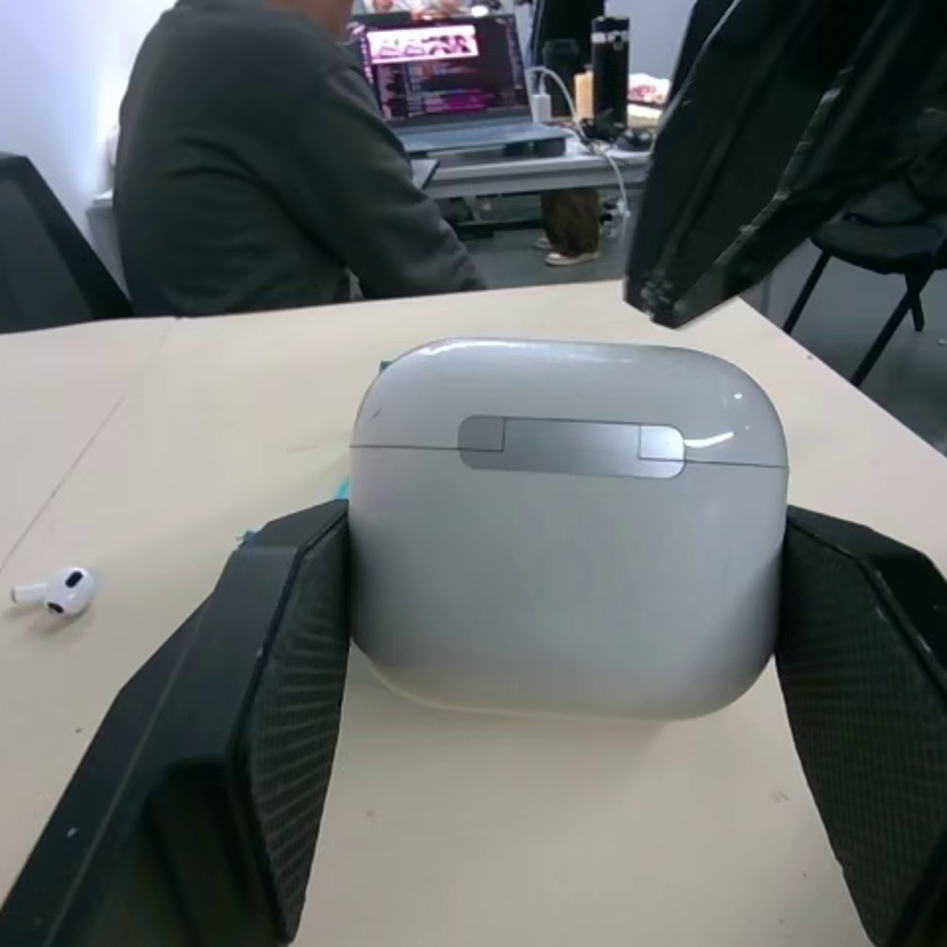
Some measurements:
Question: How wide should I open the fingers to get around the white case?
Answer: Measured across, the white case comes to 5.0 centimetres.

